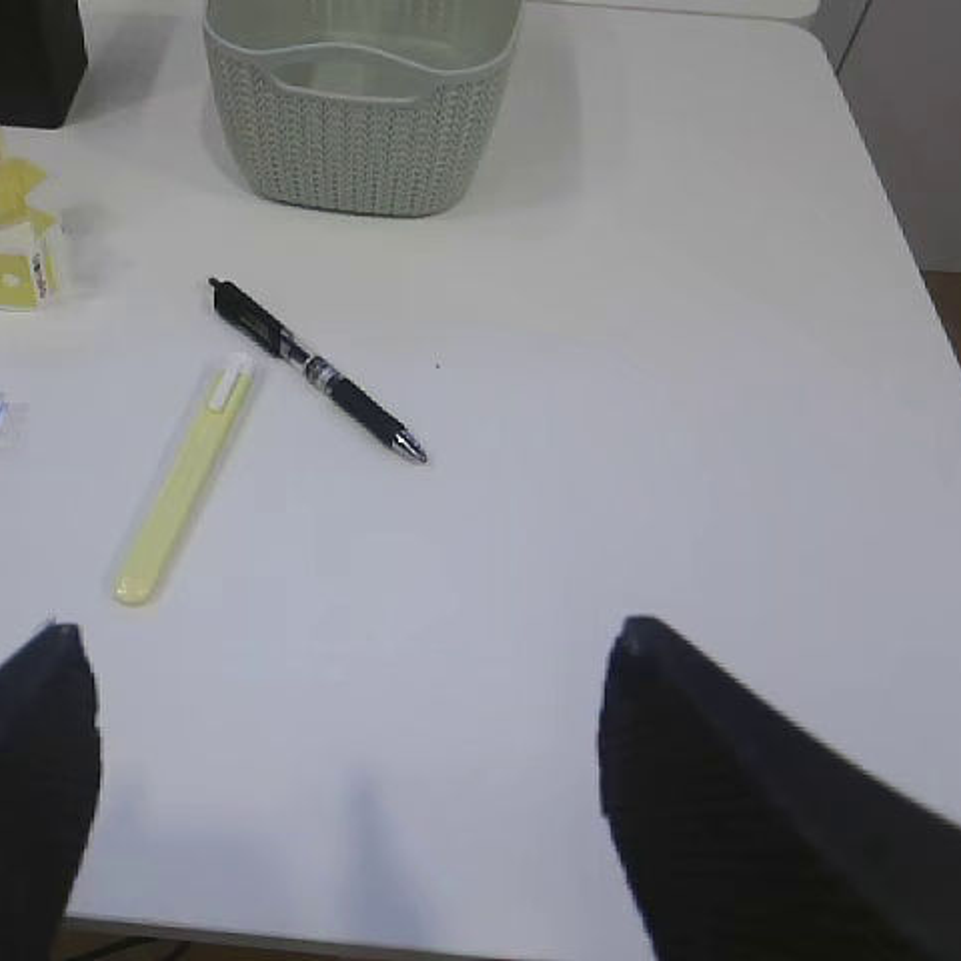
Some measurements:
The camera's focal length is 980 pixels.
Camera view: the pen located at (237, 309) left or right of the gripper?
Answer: Should be left.
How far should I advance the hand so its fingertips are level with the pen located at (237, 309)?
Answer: The pen located at (237, 309): 35.2 cm.
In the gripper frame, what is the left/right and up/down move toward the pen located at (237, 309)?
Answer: Shift 4.4 cm left and 6.2 cm down.
